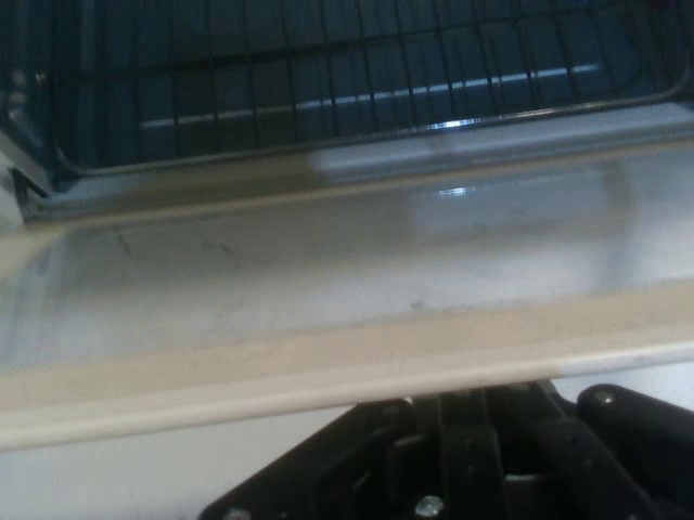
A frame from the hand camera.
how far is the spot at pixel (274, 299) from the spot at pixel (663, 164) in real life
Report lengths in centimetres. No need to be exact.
Roughly 26 centimetres.
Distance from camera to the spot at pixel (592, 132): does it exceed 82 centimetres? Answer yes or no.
No
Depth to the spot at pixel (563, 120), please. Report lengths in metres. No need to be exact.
I'd estimate 0.38 metres.
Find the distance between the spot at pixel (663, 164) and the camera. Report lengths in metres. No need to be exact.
0.42 metres or so.
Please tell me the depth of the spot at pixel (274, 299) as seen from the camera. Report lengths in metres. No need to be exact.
0.40 metres from the camera.
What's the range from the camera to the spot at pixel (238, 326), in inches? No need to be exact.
About 16 inches from the camera.
